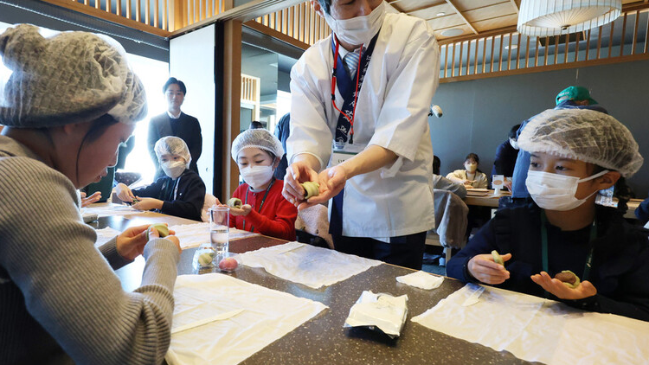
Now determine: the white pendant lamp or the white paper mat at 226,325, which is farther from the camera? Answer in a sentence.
In terms of distance to the camera, between the white pendant lamp and the white paper mat at 226,325 the larger belongs to the white pendant lamp.
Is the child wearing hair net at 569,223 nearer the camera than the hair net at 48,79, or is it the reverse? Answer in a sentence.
The nearer to the camera, of the child wearing hair net at 569,223 and the hair net at 48,79, is the hair net.
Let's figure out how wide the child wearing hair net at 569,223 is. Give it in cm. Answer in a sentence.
The span of the child wearing hair net at 569,223 from edge to edge is 37.6 cm.
